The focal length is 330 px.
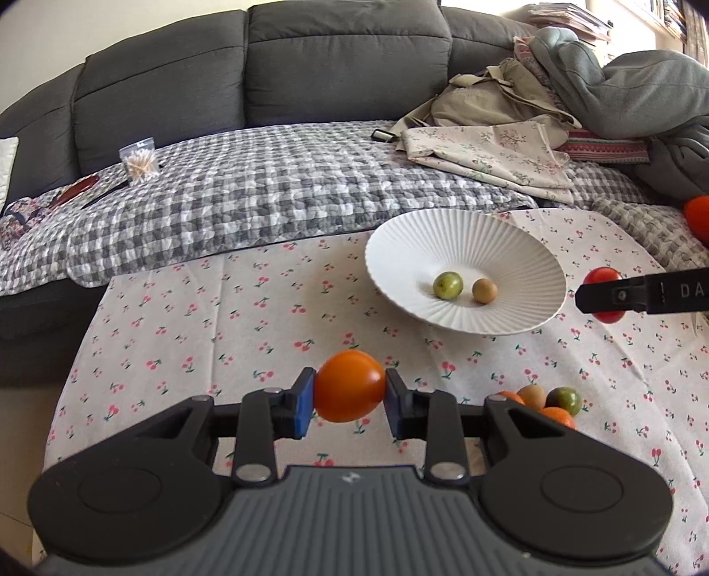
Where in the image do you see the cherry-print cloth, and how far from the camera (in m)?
[231,319], 0.321 m

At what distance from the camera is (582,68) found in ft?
1.476

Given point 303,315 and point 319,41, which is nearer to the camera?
point 303,315

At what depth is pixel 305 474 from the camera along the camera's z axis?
0.060m

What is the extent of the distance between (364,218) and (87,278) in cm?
41.8

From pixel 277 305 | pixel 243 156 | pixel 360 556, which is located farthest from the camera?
pixel 243 156

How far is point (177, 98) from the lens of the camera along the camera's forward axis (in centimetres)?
68.8

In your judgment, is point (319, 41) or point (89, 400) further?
point (319, 41)

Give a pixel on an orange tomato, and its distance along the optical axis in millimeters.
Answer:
[349,386], 135 millimeters

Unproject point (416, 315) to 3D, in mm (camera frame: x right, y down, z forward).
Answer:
(52, 14, 259)

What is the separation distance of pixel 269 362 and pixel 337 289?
11.0cm

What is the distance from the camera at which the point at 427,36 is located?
703mm

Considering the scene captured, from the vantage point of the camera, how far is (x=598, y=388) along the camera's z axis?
0.749 ft

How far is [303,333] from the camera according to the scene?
30.4 cm

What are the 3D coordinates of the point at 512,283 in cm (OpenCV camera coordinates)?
(17.5, -1.6, 32.6)

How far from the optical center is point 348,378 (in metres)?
0.136

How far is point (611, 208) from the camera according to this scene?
16.84 inches

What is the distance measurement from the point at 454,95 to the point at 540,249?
0.560 metres

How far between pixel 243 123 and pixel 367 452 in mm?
881
